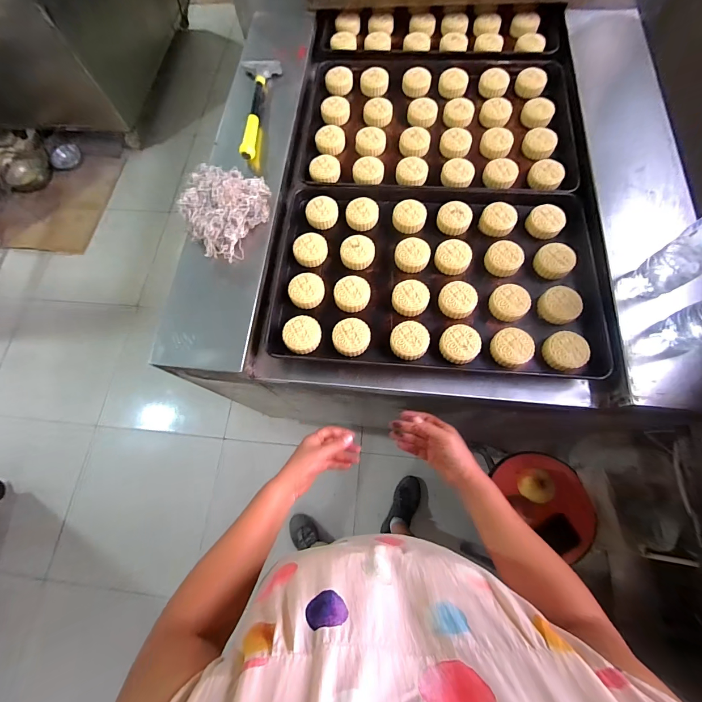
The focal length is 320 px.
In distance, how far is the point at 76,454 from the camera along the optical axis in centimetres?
143.0

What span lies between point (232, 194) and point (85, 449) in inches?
57.08

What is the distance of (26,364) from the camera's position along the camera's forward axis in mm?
1606

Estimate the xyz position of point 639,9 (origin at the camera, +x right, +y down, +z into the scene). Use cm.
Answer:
(68.6, -81.1, 77.1)

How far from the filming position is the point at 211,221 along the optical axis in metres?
0.623

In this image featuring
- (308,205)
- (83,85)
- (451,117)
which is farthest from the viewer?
(83,85)

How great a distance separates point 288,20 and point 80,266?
163.9cm

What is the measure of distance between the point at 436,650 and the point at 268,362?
1.622 feet

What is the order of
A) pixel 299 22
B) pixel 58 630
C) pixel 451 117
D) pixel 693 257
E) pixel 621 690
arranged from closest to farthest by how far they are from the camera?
pixel 621 690 < pixel 693 257 < pixel 451 117 < pixel 299 22 < pixel 58 630

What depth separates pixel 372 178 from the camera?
2.351 feet

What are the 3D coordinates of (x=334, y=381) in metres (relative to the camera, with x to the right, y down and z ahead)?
(-0.031, 0.058, 0.618)

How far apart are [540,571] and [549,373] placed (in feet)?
0.997

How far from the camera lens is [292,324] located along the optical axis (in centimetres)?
59.5

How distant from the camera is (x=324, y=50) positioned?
858 mm

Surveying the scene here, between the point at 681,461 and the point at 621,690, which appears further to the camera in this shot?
the point at 681,461

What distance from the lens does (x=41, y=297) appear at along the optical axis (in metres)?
1.747

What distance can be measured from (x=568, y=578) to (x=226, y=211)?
2.556ft

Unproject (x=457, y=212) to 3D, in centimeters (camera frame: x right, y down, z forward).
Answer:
(21.7, -28.0, 65.7)

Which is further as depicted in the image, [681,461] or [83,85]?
[83,85]

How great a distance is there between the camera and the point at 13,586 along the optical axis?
127.1 cm

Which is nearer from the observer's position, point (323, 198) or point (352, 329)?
point (352, 329)

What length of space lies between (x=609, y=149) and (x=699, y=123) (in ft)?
3.106

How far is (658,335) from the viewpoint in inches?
21.62
